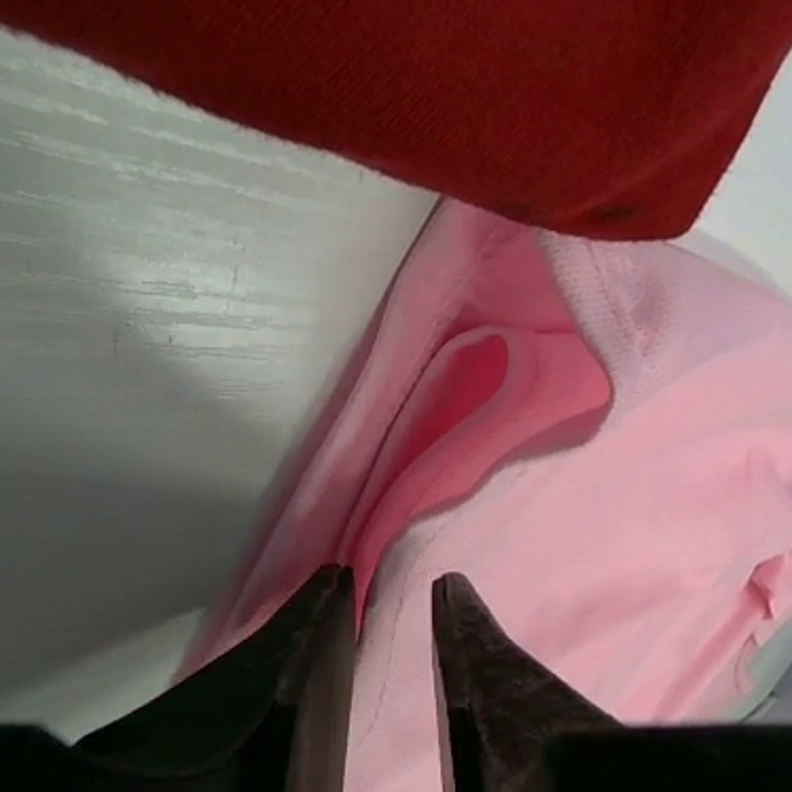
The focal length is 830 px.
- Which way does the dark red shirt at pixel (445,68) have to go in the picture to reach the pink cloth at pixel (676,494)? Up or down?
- Down
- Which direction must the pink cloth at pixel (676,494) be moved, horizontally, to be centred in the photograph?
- Left
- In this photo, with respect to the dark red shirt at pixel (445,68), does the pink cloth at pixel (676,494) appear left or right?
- Right
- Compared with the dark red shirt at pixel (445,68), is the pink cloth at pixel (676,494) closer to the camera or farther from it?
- Farther
